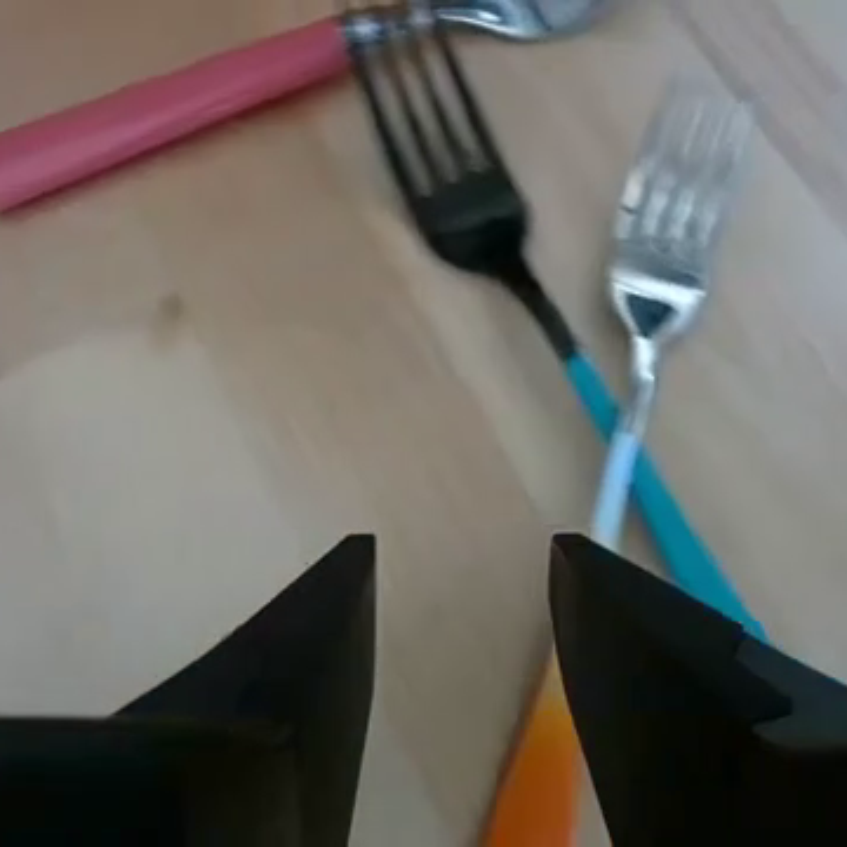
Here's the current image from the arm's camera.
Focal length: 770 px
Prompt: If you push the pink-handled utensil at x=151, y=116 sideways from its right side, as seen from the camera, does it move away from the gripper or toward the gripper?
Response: away from the gripper

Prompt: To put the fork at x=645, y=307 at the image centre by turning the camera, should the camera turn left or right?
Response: right

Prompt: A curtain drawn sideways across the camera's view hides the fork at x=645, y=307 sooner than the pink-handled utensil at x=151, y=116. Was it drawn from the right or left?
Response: right

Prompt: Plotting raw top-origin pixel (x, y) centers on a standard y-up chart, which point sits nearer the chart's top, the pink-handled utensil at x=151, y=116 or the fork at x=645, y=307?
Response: the fork

